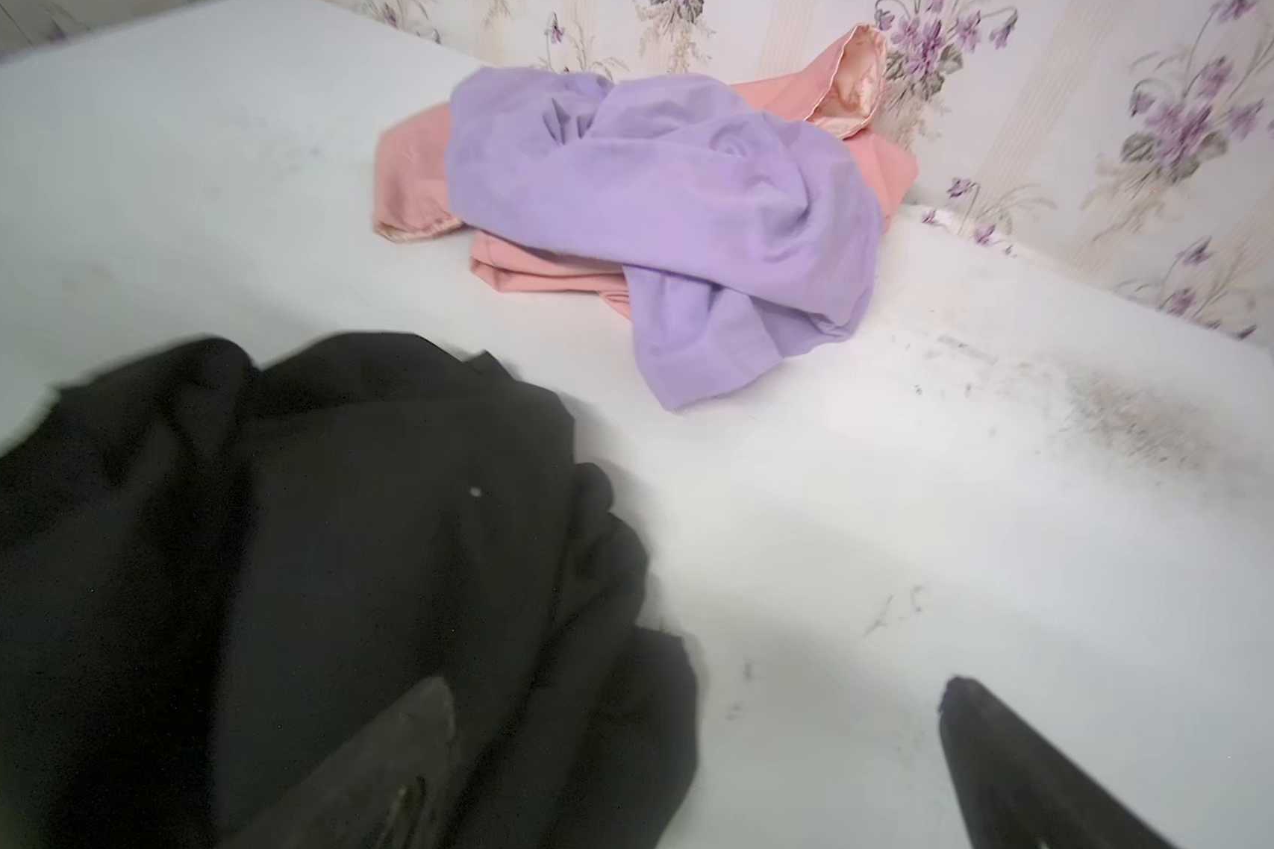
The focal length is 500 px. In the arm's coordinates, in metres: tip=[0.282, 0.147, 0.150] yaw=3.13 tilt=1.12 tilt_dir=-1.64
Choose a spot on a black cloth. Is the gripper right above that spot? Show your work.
Black cloth: pixel (252, 545)
Spot straight below the gripper: (650, 765)
Gap right in the picture ≈ -0.136 m
Gap up in the picture ≈ 0.052 m
Picture right, in the arm's axes = (cos(yaw), sin(yaw)) = (cos(3.13), sin(3.13)) = (-1.000, 0.012)
Picture up, in the arm's axes = (-sin(yaw), cos(yaw)) = (-0.012, -1.000)
Move = gap right × picture right + gap up × picture up = -0.136 × (-1.000, 0.012) + 0.052 × (-0.012, -1.000) = (0.135, -0.054) m
Target = tip + move = (0.282, 0.147) + (0.135, -0.054) = (0.417, 0.093) m
Distance to move = √(0.135² + (-0.054)²) = 0.145 m
Lined up (within 0.02 m)? 0.145 ≥ 0.02, so no
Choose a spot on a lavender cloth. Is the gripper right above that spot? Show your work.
Lavender cloth: pixel (650, 175)
Spot straight below the gripper: (650, 765)
Gap right in the picture ≈ -0.016 m
Gap up in the picture ≈ 0.261 m
Picture right, in the arm's axes = (cos(yaw), sin(yaw)) = (cos(3.13), sin(3.13)) = (-1.000, 0.012)
Picture up, in the arm's axes = (-sin(yaw), cos(yaw)) = (-0.012, -1.000)
Move = gap right × picture right + gap up × picture up = -0.016 × (-1.000, 0.012) + 0.261 × (-0.012, -1.000) = (0.013, -0.261) m
Target = tip + move = (0.282, 0.147) + (0.013, -0.261) = (0.295, -0.114) m
Distance to move = √(0.013² + (-0.261)²) = 0.261 m
Lined up (within 0.02 m)? 0.261 ≥ 0.02, so no
